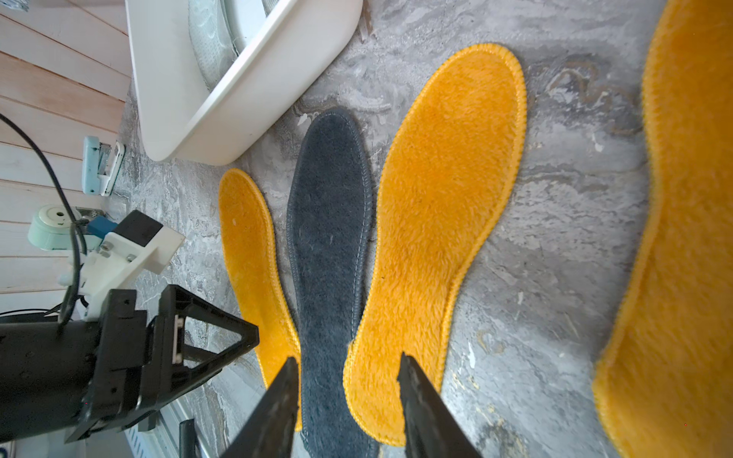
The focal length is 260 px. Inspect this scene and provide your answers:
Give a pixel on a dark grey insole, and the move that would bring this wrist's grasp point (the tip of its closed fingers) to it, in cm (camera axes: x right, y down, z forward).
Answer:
(330, 237), offset (-1.8, -4.2, 10.8)

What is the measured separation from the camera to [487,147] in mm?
149

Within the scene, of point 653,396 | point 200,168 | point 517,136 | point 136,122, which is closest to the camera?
point 653,396

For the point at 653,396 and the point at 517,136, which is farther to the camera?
the point at 517,136

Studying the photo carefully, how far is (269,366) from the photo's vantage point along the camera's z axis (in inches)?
9.01

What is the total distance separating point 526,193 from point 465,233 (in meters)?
0.039

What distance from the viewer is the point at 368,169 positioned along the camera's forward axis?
195 mm

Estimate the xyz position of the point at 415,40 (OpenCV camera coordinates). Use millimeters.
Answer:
(47, -127, 188)

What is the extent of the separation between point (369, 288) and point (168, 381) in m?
0.132

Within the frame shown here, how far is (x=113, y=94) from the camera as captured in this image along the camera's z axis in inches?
20.94

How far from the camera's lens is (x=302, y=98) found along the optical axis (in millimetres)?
245

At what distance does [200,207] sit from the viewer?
32.3 centimetres

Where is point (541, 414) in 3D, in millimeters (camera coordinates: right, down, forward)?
(100, 92, 134)

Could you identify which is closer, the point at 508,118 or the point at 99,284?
the point at 508,118

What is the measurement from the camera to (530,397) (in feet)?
0.449

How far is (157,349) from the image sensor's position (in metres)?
0.156

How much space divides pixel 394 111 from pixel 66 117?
661 millimetres

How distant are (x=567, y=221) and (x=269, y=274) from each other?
21.9cm
